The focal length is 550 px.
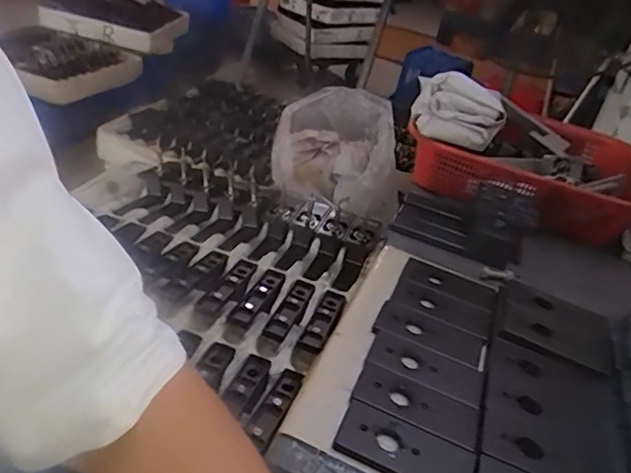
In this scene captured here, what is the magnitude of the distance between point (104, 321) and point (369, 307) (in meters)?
0.34

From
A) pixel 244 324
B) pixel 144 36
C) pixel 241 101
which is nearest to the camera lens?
pixel 244 324

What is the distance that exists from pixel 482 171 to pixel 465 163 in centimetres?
2.7

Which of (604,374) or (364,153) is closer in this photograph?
(604,374)

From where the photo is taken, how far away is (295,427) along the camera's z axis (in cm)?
43.0

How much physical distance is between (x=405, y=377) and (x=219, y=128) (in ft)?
4.05

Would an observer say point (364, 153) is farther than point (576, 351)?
Yes

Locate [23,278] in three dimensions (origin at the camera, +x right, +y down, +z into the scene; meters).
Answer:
(-0.127, 0.018, 0.239)

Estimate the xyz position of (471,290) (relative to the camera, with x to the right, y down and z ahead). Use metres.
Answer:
(0.175, 0.061, 0.620)

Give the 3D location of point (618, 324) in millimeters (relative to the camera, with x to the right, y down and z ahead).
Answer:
(329, 96, 597)

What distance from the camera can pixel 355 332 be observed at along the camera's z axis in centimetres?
53.7

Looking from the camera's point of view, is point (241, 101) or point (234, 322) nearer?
point (234, 322)

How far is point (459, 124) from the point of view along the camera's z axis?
2.494 ft

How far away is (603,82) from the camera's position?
256.4 centimetres

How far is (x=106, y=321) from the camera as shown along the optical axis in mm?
267

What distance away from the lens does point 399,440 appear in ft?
1.42

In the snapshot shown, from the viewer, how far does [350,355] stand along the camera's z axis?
51.4 centimetres

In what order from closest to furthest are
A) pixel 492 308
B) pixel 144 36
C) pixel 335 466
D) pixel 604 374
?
1. pixel 335 466
2. pixel 604 374
3. pixel 492 308
4. pixel 144 36

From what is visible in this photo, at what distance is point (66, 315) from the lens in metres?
0.25

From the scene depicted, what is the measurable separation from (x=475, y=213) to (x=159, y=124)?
104.2 centimetres

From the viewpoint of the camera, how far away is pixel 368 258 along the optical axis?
35.57 inches

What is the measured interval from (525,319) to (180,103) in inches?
53.37

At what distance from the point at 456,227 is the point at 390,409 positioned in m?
0.33
